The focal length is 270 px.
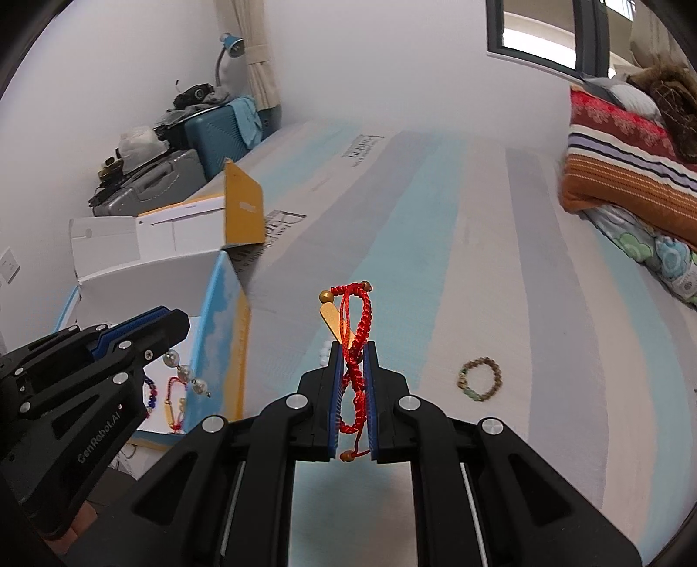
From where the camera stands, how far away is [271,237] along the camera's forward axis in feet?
1.731

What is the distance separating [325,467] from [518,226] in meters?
0.602

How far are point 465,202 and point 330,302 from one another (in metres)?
0.579

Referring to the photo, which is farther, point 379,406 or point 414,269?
point 414,269

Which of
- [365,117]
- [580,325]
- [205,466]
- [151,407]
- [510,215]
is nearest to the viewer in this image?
[205,466]

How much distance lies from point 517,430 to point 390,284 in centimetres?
27.8

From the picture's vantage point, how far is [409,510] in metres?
0.187

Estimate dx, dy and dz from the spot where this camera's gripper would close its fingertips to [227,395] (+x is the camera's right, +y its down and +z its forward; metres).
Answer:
(-0.136, 0.081, 0.112)

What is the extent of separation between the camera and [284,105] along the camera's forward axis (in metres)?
1.062

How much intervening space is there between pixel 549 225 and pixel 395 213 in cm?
40.3

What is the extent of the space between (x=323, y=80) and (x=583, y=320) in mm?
1246

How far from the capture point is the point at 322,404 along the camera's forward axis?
7.6 centimetres

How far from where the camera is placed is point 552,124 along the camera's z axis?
0.701 m

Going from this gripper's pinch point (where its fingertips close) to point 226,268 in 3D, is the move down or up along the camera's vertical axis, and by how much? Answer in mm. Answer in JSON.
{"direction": "up", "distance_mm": 55}

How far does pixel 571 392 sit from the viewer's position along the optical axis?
0.808 feet

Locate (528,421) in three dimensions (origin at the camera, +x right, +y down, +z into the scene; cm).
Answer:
(20.1, 16.0, 23.3)

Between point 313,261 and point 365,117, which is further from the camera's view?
point 365,117

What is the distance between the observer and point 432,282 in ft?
1.352

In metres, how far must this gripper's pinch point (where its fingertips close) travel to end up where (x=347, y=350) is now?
0.018

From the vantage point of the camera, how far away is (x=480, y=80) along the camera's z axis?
2.366ft

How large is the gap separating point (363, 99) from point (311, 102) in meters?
0.257

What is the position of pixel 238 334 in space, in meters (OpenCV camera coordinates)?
(-0.149, 0.064, 0.315)

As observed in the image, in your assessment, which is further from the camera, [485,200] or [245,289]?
[485,200]

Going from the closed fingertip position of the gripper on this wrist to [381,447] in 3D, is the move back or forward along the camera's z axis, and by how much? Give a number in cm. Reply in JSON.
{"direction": "back", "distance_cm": 6.9}

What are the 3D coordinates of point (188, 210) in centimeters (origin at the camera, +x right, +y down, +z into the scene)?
(-35.9, -15.8, 48.3)

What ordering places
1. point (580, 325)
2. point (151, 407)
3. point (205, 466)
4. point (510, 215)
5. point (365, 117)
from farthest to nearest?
point (365, 117) → point (510, 215) → point (580, 325) → point (151, 407) → point (205, 466)

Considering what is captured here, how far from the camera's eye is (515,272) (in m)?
0.422
